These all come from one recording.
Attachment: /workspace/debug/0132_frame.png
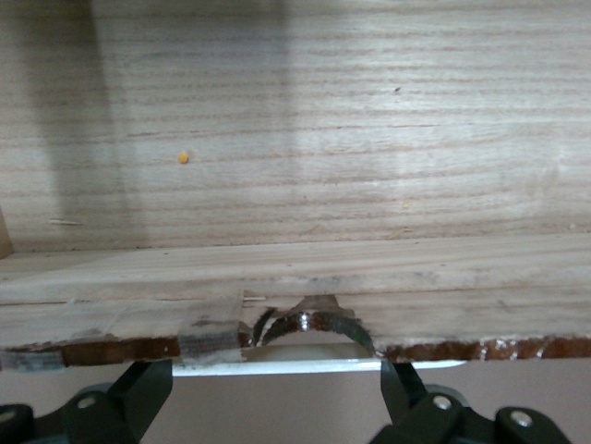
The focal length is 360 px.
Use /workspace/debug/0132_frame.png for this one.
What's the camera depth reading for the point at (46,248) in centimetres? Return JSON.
{"answer_cm": 17.5}
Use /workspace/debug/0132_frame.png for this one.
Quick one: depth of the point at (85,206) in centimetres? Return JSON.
{"answer_cm": 17.0}
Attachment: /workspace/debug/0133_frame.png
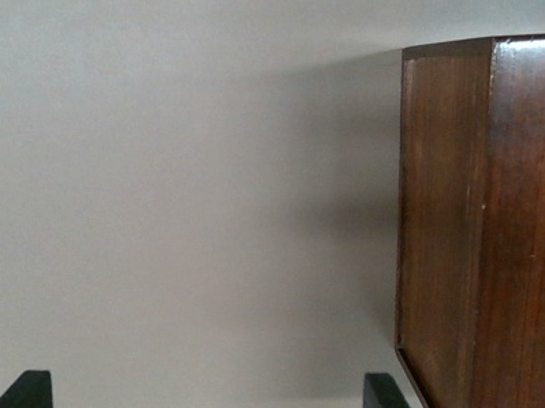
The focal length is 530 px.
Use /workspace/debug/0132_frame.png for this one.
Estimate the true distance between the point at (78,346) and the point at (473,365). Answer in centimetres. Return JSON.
{"answer_cm": 32.8}
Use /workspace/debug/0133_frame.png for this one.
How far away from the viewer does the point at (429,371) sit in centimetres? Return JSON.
{"answer_cm": 51.5}
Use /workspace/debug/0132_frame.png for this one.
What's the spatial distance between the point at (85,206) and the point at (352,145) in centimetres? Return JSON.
{"answer_cm": 13.0}
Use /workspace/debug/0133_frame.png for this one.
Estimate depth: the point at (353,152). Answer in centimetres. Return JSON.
{"answer_cm": 57.8}
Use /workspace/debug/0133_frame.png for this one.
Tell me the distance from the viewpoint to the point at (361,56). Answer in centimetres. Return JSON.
{"answer_cm": 55.3}
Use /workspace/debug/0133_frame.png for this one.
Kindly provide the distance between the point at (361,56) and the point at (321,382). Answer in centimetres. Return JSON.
{"answer_cm": 38.2}
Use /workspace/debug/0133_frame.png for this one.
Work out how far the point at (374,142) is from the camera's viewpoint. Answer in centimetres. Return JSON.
{"answer_cm": 57.6}
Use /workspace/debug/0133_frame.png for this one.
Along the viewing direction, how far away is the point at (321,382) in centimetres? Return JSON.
{"answer_cm": 64.5}
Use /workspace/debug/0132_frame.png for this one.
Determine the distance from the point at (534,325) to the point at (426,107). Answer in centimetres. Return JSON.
{"answer_cm": 9.9}
